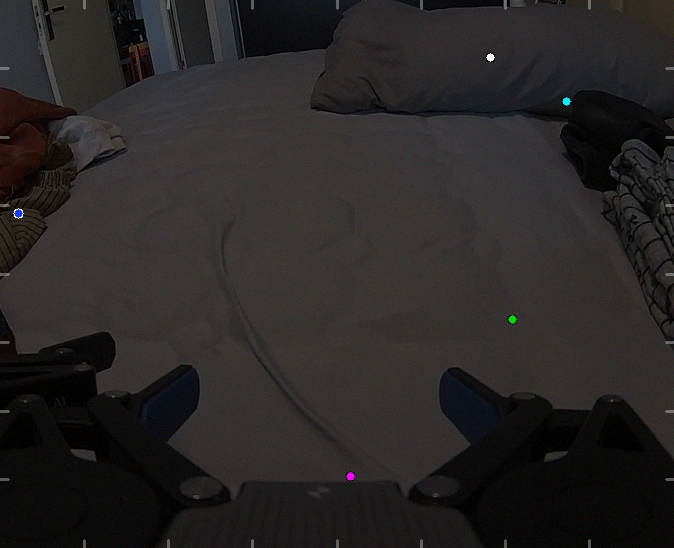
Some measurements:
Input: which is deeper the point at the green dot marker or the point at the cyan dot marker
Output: the point at the cyan dot marker
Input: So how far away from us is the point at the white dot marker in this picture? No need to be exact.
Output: approximately 26 inches
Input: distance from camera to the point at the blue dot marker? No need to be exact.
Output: approximately 18 inches
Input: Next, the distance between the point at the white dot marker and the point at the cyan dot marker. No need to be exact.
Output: approximately 7 inches
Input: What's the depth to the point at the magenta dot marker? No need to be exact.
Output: approximately 8 inches
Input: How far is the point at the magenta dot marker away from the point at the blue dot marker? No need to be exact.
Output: approximately 22 inches
